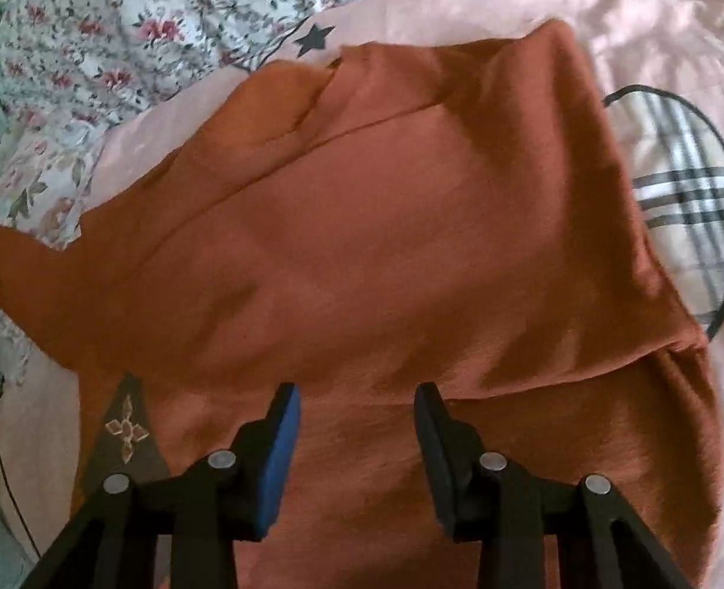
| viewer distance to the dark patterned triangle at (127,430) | 0.244 m. |
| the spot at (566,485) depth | 0.070 m. |
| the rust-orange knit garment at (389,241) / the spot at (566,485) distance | 0.157 m. |
